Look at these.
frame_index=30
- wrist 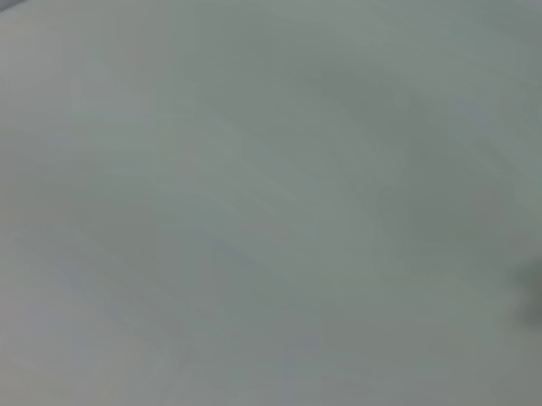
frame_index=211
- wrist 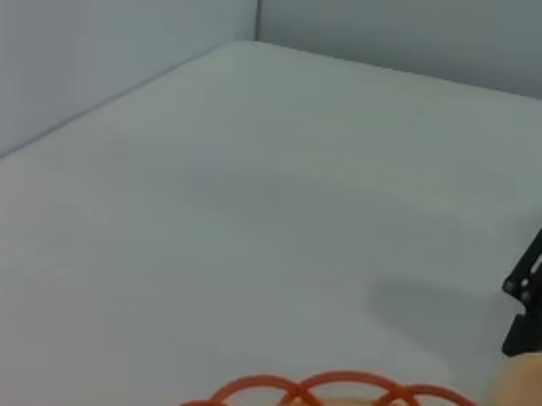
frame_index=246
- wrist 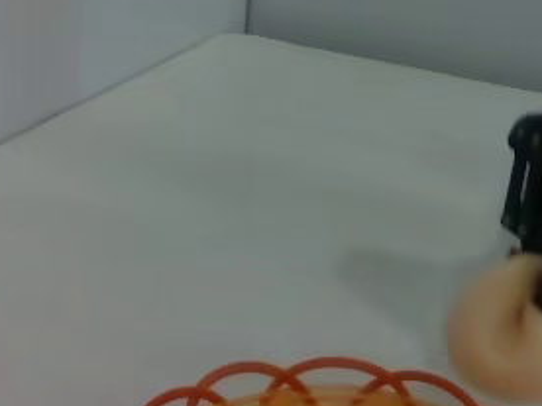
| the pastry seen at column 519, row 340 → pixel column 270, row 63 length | 48 cm. |
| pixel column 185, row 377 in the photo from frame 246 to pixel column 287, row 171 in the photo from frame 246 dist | 24 cm. |
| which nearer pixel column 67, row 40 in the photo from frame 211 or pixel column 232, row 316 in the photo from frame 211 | Pixel column 232, row 316 in the photo from frame 211. |
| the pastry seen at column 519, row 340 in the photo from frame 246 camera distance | 47 cm. |
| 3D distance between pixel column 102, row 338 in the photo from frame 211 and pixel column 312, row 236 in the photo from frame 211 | 16 cm. |
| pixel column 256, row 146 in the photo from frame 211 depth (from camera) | 76 cm. |
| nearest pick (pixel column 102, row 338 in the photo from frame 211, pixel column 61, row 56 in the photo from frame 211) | Pixel column 102, row 338 in the photo from frame 211. |
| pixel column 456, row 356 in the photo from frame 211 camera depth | 55 cm. |
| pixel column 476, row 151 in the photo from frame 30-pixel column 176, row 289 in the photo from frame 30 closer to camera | Pixel column 176, row 289 in the photo from frame 30. |
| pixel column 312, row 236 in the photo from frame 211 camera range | 65 cm. |
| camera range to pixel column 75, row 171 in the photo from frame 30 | 48 cm. |
